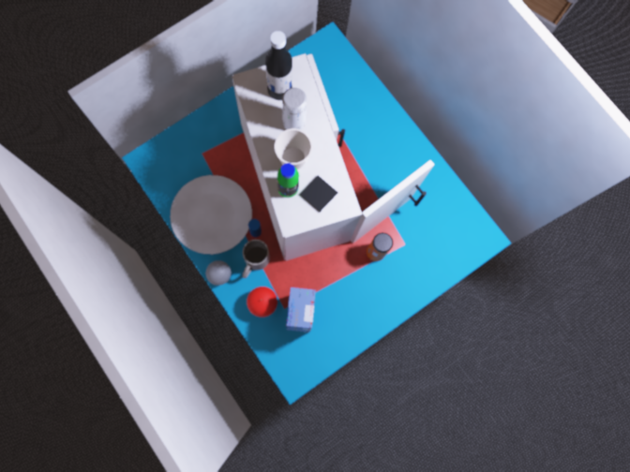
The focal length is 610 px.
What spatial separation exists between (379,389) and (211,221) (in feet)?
3.747

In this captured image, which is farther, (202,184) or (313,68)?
(202,184)

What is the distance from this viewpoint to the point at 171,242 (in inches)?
100.20

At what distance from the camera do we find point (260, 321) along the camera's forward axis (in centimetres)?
163.6

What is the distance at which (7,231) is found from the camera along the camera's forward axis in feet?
8.288

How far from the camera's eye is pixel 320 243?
62.25 inches

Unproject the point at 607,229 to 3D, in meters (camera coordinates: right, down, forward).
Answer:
(1.231, -0.026, 2.632)

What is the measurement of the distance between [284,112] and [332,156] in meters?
0.160

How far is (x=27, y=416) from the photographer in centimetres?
236.8

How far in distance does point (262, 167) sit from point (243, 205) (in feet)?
0.954

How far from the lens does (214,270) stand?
159.5 cm

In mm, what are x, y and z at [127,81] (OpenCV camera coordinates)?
(-496, -409, 1585)

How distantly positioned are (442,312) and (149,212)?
129.6cm

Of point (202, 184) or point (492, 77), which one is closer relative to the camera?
point (492, 77)

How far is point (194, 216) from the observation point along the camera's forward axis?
5.537ft

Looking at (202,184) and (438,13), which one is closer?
(438,13)

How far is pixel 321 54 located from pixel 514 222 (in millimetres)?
751

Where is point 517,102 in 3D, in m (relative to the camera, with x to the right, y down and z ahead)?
(0.464, -0.307, 1.424)

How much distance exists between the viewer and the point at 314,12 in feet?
6.309

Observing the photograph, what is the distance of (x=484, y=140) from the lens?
1.656 meters

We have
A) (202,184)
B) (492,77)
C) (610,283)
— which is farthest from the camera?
(610,283)

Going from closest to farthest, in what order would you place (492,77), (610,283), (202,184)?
(492,77) → (202,184) → (610,283)

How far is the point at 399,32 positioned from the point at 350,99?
0.230 metres
